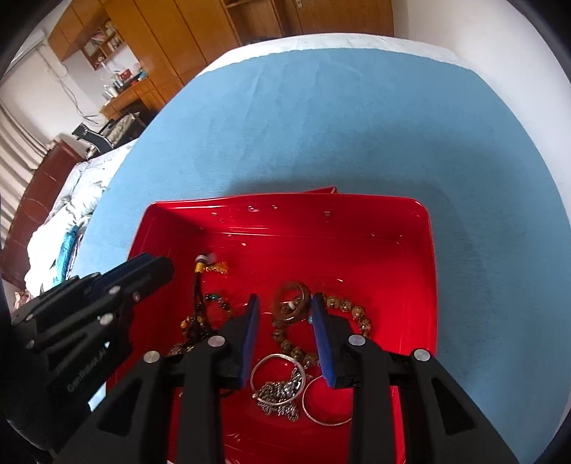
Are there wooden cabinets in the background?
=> Yes, there are wooden cabinets in the background.
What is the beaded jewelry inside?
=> A red tray
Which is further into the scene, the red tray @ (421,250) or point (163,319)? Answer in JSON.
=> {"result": "point (163,319)"}
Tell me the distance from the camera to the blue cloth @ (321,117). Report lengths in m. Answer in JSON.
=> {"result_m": 0.277}
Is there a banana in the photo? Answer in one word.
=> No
